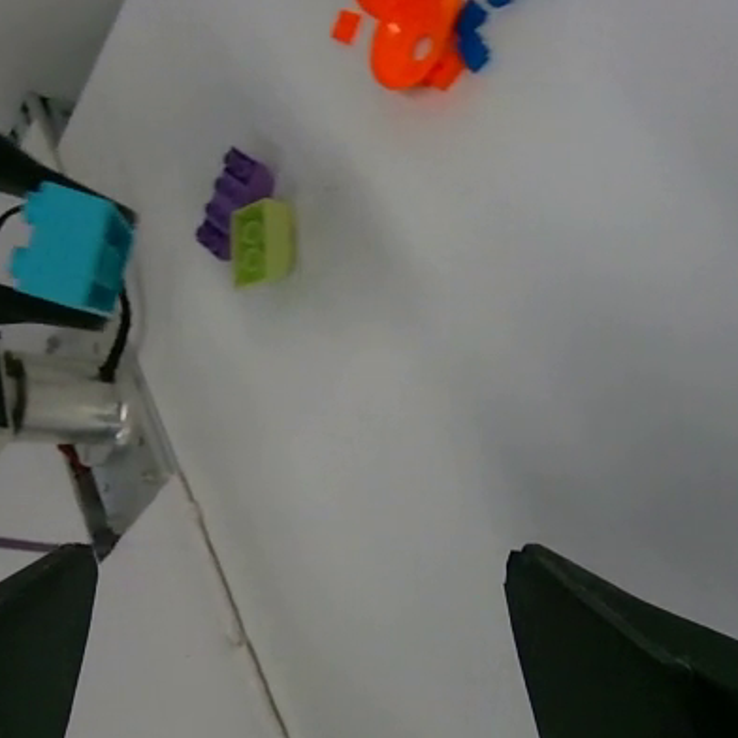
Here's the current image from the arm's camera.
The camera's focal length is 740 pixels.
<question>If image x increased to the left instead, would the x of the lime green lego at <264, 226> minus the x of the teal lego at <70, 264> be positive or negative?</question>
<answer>negative</answer>
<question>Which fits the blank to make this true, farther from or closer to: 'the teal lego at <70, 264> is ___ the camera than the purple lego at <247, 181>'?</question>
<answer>closer to</answer>
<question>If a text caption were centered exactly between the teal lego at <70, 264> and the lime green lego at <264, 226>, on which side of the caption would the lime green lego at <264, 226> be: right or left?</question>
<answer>right</answer>
